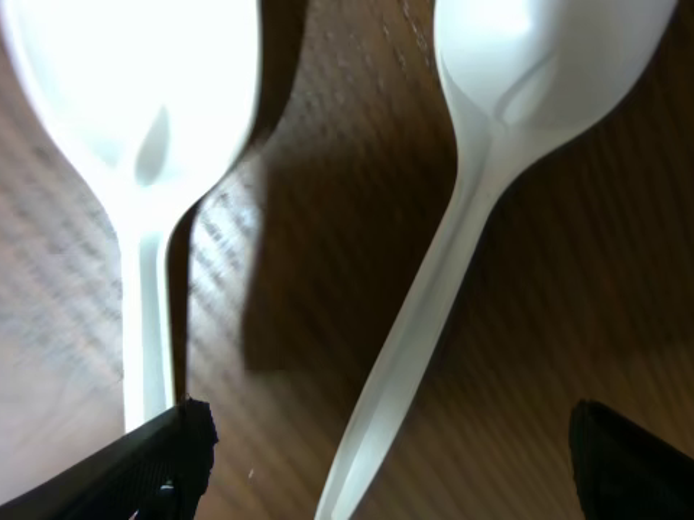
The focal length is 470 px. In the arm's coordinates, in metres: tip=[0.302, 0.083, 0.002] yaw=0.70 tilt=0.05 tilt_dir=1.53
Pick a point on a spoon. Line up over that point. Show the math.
Spoon: at (542, 58)
Where the gripper would land: (380, 383)
Offset right in the image ≈ 0.026 m
Offset up in the image ≈ 0.070 m
Image right, in the arm's axes = (cos(yaw), sin(yaw)) = (cos(0.70), sin(0.70)) = (0.765, 0.644)
Image up, in the arm's axes = (-sin(yaw), cos(yaw)) = (-0.644, 0.765)
Move = offset right × image right + offset up × image up = 0.026 × (0.765, 0.644) + 0.070 × (-0.644, 0.765) = (-0.025, 0.070) m
New position = tip + move = (0.302, 0.083) + (-0.025, 0.070) = (0.277, 0.153) m
Distance to move = √((-0.025)² + 0.070²) = 0.074 m
Lined up before moving (within 0.02 m)? 0.074 ≥ 0.02, so no
